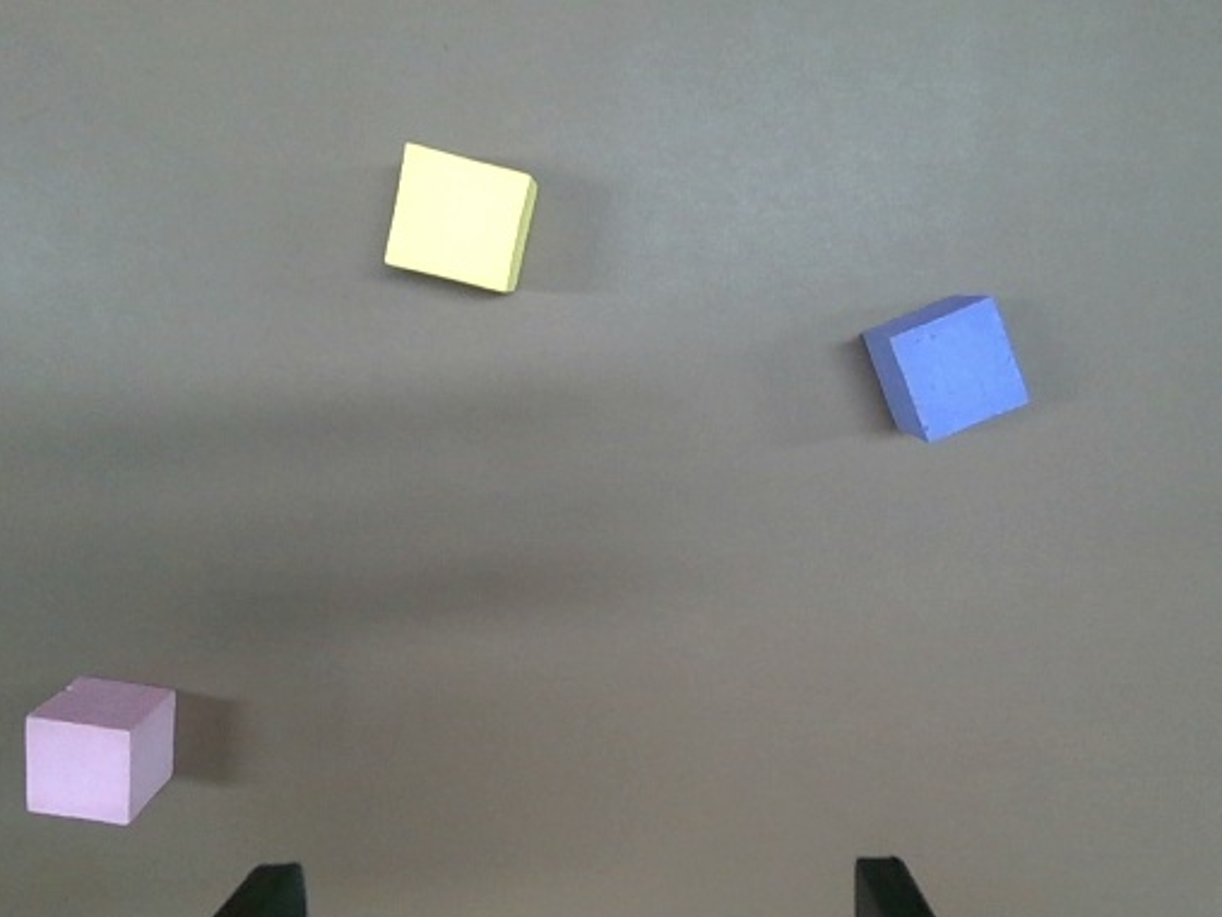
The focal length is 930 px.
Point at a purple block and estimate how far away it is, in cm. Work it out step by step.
Position in the image: (102, 740)
Edges: (96, 818), (102, 679)
Size in pixels = √((102 − 96)² + (818 − 679)²) = 139 px
Physical size ≈ 8.4 cm
Distance = focal length × physical size ÷ size in pixels = 930 × 8.4 ÷ 139 = 56.2 cm
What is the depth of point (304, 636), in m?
0.583
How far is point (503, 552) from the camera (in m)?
0.572
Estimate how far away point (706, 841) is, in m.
0.627
